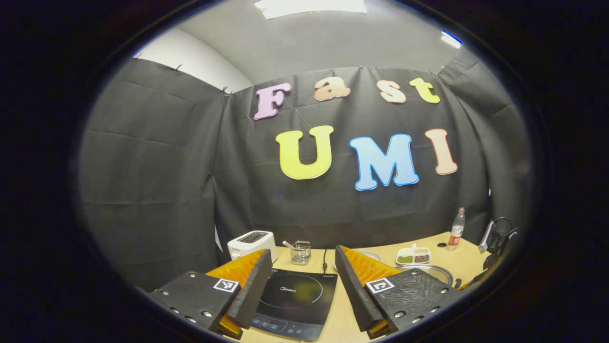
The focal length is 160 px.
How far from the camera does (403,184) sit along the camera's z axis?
0.73 meters

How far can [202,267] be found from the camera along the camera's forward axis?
661 mm

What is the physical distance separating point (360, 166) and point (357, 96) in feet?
1.88

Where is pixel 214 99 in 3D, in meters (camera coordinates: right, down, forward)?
(-0.845, -0.798, 1.083)

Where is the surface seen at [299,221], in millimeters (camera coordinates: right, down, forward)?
(-25, 311, 849)

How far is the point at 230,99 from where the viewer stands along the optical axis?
1147 millimetres

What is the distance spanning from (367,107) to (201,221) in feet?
4.58

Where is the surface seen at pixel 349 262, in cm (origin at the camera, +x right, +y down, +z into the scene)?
(4.1, 9.1, 11.3)

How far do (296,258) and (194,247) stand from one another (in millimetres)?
675

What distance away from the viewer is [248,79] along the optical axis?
2.20 metres

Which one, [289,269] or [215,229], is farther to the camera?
[215,229]

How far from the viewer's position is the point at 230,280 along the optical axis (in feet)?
0.25

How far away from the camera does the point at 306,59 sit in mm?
1819

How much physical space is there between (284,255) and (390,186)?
2.393 feet

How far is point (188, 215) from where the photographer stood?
731 mm

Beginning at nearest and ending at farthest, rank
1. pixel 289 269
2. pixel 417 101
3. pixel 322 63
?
pixel 289 269, pixel 417 101, pixel 322 63

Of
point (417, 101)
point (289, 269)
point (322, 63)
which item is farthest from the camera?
point (322, 63)

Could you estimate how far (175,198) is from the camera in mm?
677

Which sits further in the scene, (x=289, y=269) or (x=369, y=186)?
(x=369, y=186)

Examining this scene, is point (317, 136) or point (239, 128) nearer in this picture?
point (317, 136)

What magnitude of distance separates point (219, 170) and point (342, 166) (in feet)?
2.82

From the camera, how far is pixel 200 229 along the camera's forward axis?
30.54 inches

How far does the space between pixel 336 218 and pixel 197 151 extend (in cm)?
107.5
